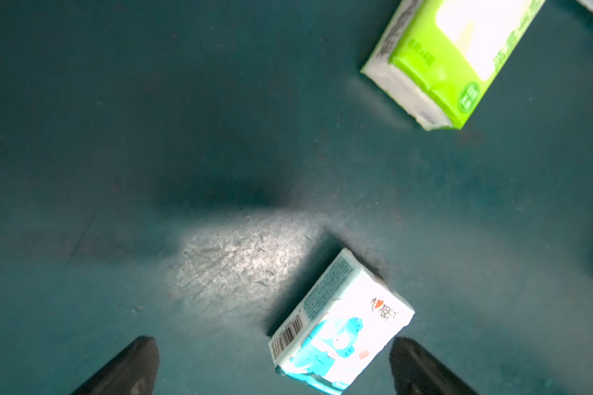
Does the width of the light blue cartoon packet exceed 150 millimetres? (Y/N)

N.

